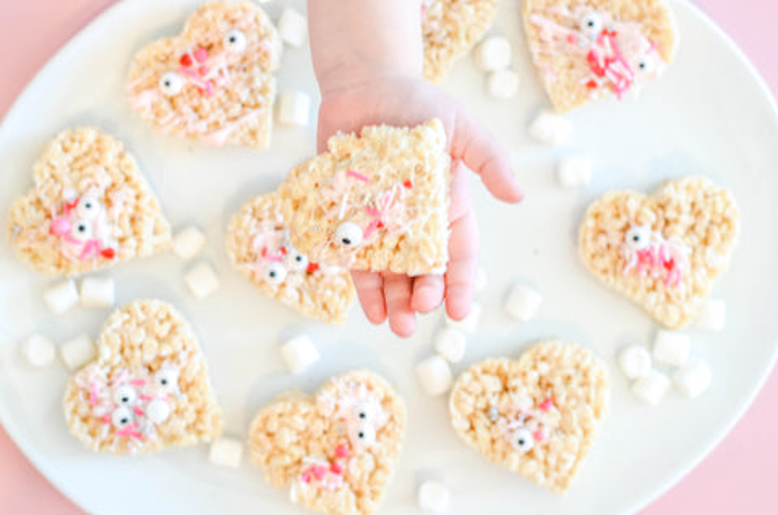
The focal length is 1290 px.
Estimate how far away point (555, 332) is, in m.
0.640
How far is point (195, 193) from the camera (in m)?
0.633
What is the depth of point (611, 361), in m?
0.640
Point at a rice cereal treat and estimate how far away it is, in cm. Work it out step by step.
Pixel: (375, 201)
Edges: (287, 219), (448, 185)
Size in the image = sqrt((448 - 287)^2 + (219 - 185)^2) = 165 px
True size: about 6.5 cm
Depth = focal length * true size / size in the image = 1290 * 6.5 / 165 = 50.8 cm
